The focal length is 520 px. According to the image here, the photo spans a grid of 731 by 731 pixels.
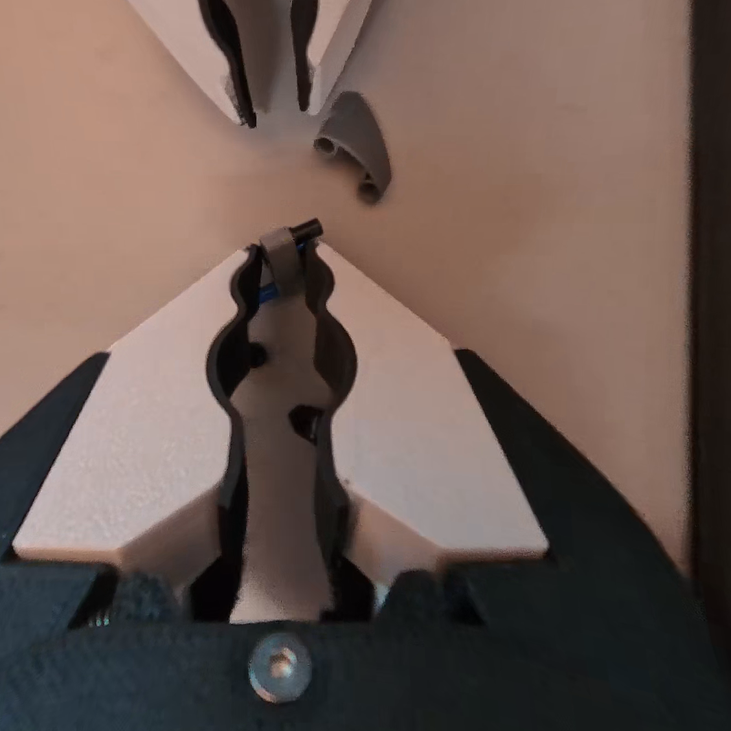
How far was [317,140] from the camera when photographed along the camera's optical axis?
0.14 meters

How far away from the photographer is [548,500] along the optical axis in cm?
7.6

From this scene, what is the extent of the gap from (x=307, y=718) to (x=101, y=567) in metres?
0.03

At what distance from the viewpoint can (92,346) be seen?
152 mm

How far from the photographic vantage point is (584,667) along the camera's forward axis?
61 millimetres

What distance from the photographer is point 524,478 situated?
7.8 cm

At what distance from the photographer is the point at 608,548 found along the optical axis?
72 millimetres

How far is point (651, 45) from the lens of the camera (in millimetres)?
153

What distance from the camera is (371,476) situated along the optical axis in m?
0.07

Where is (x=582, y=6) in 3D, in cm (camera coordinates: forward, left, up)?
(14.8, -6.0, 10.4)

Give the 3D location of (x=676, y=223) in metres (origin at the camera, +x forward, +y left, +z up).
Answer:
(0.166, -0.088, 0.044)

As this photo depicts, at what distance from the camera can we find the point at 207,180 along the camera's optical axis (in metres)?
0.14

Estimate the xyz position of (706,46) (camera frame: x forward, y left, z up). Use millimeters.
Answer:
(151, -92, 90)
